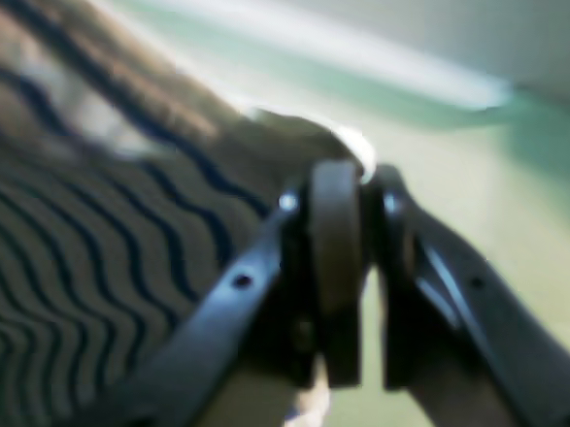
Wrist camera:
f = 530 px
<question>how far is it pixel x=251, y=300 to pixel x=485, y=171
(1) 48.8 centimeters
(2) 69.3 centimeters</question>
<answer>1</answer>
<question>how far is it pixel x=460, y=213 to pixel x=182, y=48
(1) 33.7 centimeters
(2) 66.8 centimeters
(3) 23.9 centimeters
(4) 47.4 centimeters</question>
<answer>1</answer>
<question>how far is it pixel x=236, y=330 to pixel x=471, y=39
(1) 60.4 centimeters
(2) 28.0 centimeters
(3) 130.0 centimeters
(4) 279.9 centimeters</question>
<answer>1</answer>
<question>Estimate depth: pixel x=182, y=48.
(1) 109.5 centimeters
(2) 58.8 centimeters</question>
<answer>2</answer>
